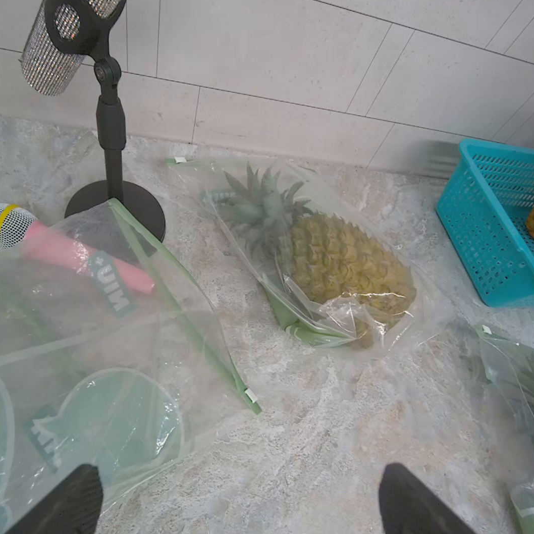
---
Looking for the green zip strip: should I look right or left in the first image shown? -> left
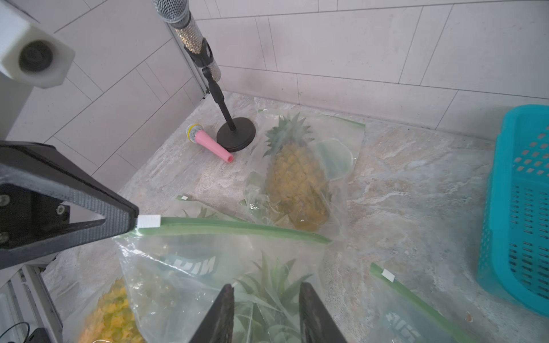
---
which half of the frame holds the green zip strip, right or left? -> right
